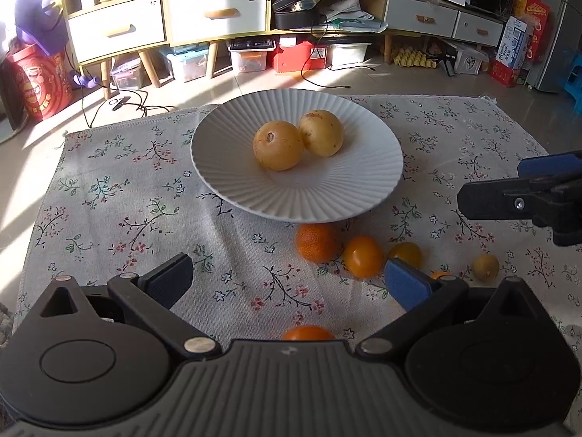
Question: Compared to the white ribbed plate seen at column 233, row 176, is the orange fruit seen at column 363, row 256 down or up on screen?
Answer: Down.

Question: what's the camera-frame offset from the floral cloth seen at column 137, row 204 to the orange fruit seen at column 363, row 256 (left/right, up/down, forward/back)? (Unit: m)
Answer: Right: 0.198 meters / down: 0.036 meters / back: 0.041 meters.

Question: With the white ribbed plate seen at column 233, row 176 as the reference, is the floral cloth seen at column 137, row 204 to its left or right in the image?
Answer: Left.

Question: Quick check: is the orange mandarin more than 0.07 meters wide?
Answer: No.

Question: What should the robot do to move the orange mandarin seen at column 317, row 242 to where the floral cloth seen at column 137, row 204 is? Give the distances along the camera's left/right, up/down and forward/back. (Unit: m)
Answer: Left: 0.163 meters / up: 0.025 meters / forward: 0.041 meters.

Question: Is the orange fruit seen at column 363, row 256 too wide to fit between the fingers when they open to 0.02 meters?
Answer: Yes.

